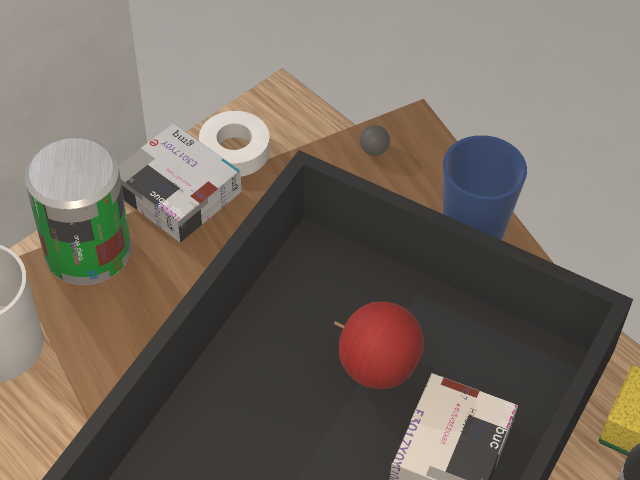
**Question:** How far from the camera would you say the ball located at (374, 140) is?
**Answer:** Around 1168 millimeters.

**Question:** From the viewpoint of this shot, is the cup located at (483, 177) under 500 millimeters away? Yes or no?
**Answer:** no

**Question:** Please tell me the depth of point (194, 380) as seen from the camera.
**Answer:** It's 1038 millimeters away.

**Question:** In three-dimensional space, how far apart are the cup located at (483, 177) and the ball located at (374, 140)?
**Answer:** They're about 123 millimeters apart.

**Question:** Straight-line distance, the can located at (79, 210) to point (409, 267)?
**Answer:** Somewhere around 285 millimeters.

